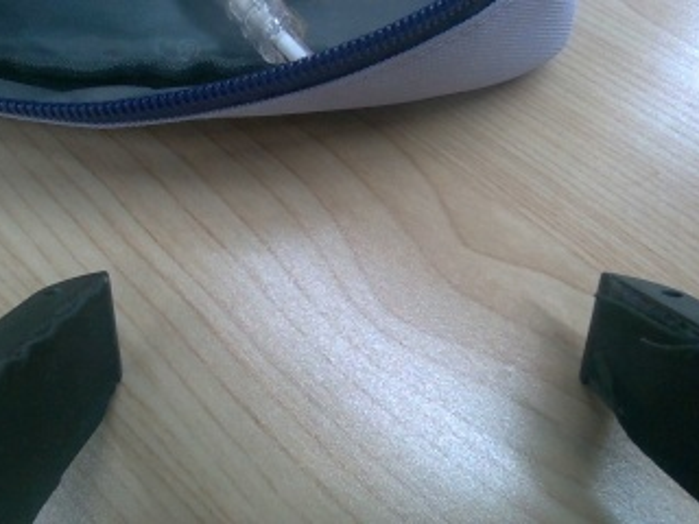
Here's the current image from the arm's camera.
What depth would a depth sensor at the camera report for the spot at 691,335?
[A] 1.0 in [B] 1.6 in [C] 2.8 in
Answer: C
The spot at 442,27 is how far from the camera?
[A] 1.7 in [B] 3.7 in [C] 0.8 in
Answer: B
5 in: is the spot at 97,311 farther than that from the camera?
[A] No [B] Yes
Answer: A
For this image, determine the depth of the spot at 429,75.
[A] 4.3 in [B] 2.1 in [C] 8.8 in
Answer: A
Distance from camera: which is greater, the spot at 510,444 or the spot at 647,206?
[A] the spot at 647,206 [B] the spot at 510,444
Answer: A
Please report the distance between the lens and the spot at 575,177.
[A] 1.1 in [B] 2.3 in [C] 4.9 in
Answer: C
